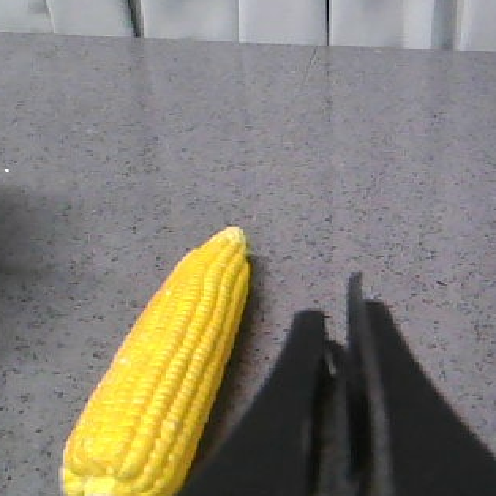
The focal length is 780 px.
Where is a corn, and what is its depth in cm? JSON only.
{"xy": [161, 376], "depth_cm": 33.6}
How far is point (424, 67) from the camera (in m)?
0.725
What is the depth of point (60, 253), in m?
0.487
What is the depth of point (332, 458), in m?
0.086
